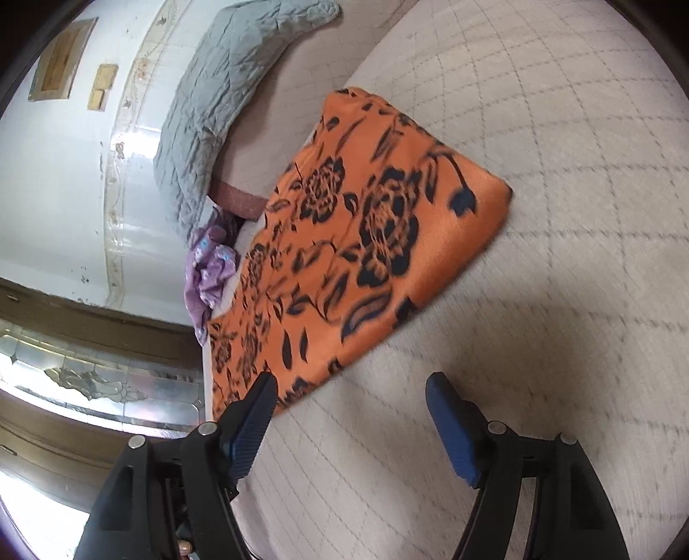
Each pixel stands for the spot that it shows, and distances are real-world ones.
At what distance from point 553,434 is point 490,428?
37mm

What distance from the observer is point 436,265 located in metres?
0.122

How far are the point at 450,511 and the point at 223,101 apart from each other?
0.601 metres

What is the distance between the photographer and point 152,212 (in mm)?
770

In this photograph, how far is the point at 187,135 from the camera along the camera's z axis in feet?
1.244

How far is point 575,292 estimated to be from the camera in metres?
0.077

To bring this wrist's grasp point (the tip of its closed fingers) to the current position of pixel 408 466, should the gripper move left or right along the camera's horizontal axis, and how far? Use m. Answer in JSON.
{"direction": "right", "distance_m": 0.031}

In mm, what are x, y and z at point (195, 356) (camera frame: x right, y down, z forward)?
(-769, 271, 1140)

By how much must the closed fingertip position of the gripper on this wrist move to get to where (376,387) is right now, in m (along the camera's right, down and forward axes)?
(0.015, 0.018, 0.033)

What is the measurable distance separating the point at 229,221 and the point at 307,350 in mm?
597

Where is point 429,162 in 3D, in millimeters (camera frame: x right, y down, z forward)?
(43, -76, 126)

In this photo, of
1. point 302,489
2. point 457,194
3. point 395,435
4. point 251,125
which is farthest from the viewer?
point 251,125

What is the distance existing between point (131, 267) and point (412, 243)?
132.7 centimetres

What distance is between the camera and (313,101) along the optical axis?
0.406 m

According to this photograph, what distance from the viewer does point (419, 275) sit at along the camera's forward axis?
5.00 inches

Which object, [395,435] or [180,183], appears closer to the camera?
[395,435]

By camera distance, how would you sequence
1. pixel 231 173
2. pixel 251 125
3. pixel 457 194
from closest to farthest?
pixel 457 194 → pixel 251 125 → pixel 231 173

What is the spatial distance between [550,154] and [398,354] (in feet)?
0.469

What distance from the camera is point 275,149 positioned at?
474mm

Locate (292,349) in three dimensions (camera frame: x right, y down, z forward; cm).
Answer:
(-4.7, 3.8, 20.9)

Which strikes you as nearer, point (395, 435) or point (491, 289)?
point (491, 289)

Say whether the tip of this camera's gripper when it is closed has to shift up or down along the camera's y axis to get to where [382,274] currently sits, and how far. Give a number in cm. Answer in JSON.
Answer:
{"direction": "up", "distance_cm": 5.2}

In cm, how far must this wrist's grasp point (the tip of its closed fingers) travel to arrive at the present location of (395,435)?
4.9

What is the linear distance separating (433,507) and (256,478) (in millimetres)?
293

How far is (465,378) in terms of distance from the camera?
0.376ft

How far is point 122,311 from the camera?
3.194 ft
